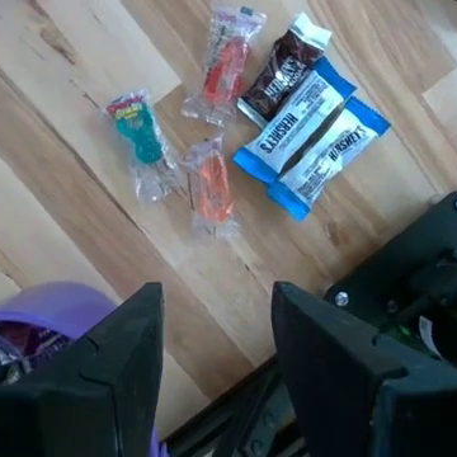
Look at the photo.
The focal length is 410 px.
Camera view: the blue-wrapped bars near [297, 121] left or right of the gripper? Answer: right
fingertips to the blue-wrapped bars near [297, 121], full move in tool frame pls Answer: 66 mm to the right, 26 mm up, 189 mm forward
